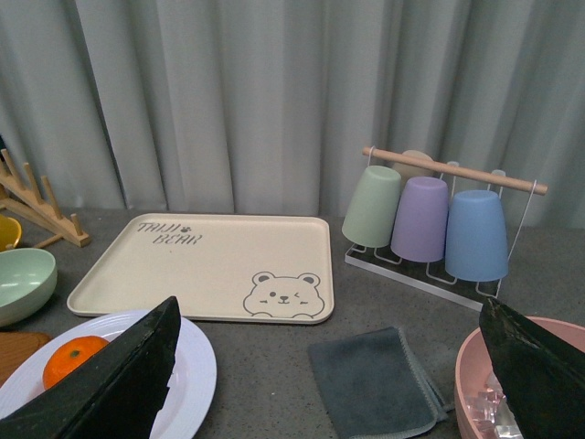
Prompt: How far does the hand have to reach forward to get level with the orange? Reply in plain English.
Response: The approach depth from the fingertips to the orange is about 16.6 cm.

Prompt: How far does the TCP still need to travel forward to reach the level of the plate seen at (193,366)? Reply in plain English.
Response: The forward offset of the plate from the gripper's fingertips along the tool axis is 18.8 cm.

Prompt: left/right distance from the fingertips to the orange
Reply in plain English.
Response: Taken left-right from the claw, the orange is located 22.7 cm to the left.

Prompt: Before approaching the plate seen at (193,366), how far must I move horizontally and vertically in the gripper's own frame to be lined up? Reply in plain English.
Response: To center the plate seen at (193,366) on the tool axis, the gripper moves 11.7 cm to the left and 26.3 cm down.

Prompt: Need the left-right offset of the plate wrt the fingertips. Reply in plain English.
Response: In the left-right direction, the plate is displaced from the claw by 11.7 cm to the left.

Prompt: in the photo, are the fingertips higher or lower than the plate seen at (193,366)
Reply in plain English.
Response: The fingertips are higher in the photo.

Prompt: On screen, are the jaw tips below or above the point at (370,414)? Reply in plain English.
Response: In the image, the jaw tips are above the point at (370,414).

